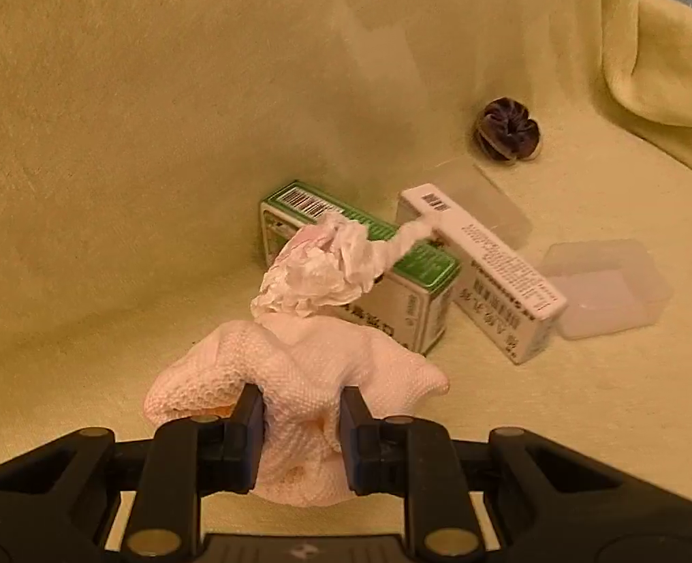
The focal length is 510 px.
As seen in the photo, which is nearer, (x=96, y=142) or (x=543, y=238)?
(x=96, y=142)

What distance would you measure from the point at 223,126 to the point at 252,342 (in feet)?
0.423

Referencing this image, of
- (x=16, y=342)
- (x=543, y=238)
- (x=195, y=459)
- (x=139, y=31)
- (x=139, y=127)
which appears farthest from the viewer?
(x=543, y=238)

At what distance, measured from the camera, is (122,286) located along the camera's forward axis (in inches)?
9.80

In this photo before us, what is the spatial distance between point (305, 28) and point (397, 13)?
74 mm

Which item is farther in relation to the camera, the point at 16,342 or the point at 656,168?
the point at 656,168

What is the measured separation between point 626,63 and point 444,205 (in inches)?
15.26

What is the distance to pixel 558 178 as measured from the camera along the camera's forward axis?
436 mm

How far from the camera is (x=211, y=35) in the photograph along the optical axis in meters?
0.190

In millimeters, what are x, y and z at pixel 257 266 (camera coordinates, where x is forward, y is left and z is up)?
(319, 56, 9)

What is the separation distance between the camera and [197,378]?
0.136 m

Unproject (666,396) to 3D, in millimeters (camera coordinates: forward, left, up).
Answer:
(274, -206, -74)

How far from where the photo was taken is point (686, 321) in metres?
0.321

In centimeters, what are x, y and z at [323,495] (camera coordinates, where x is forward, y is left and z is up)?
(14.7, 0.6, -6.6)

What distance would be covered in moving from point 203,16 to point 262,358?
14.0cm

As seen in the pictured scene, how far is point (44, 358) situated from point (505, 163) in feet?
1.311

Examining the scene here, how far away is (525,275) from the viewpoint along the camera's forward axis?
282 mm

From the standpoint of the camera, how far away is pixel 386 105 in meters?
0.313

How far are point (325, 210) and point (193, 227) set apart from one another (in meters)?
0.075

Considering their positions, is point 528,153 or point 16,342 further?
point 528,153

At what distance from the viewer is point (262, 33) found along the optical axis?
0.209 m

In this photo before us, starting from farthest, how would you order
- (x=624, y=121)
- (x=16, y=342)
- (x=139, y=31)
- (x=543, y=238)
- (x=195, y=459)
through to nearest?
1. (x=624, y=121)
2. (x=543, y=238)
3. (x=16, y=342)
4. (x=139, y=31)
5. (x=195, y=459)

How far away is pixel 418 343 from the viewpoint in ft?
0.889
